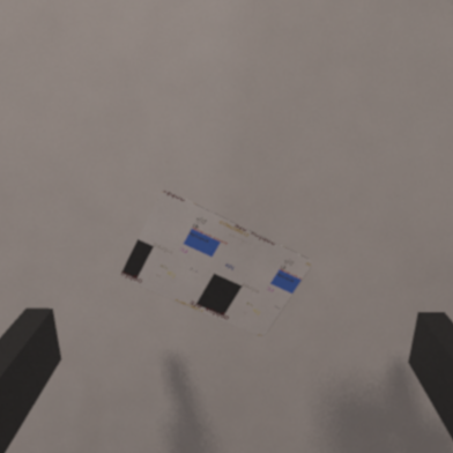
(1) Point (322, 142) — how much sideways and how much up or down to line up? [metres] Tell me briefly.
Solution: Shift it 0.041 m to the right and 0.041 m up.
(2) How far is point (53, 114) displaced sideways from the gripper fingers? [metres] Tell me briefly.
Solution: Best guess: 0.081 m to the left.
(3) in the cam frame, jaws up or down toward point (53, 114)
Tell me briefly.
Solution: In the picture, up.
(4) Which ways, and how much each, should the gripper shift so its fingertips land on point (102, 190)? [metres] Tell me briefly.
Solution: Should be 0.064 m to the left, 0.019 m up and 0.084 m forward.
